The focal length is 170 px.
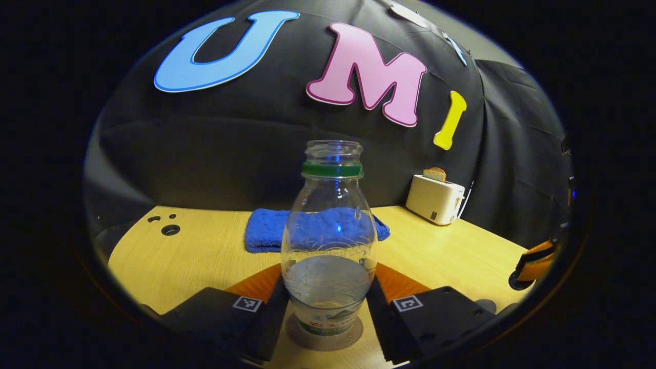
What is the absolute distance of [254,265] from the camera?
8.59 inches

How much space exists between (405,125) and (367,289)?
47.4 cm

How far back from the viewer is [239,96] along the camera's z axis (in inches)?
9.78

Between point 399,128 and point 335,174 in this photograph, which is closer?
point 335,174

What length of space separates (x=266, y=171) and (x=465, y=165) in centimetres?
88.4

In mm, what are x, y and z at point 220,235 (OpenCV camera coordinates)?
(-226, 109, 266)

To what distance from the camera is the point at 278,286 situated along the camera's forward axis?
0.276ft

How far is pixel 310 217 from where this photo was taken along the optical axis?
0.08m

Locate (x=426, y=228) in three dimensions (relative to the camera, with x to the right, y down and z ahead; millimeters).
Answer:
(291, 142, 437)

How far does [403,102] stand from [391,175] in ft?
0.88

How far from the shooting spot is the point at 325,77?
0.28 meters

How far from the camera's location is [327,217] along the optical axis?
0.252ft

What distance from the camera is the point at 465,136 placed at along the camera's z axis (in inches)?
21.78

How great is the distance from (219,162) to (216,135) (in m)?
0.07

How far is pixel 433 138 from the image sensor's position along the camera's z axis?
0.50 m

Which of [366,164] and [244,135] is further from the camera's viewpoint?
[366,164]

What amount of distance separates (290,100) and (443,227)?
60.6cm

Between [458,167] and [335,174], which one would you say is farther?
[458,167]

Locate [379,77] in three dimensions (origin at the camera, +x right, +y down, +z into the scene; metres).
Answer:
(0.121, -0.319, 0.317)

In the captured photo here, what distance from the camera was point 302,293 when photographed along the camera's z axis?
0.248 feet

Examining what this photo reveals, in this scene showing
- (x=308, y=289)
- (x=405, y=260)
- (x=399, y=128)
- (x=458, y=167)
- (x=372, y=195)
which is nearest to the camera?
(x=308, y=289)

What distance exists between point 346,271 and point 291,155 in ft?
1.09

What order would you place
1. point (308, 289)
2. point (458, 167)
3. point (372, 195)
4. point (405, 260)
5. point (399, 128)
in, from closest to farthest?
1. point (308, 289)
2. point (405, 260)
3. point (399, 128)
4. point (372, 195)
5. point (458, 167)
